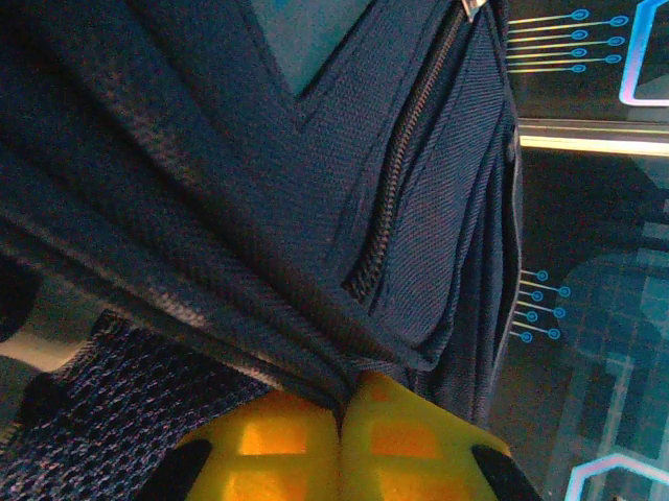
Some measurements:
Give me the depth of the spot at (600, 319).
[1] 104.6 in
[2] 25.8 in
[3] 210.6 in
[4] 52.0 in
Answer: 2
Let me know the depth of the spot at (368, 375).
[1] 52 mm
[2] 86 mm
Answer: 2
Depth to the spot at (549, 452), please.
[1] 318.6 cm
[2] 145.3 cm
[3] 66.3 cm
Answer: 3
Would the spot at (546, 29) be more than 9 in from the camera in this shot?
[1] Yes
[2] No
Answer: 1
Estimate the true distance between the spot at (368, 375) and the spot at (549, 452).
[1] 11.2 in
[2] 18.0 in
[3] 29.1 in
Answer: 3
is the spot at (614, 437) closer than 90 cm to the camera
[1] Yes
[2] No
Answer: 1
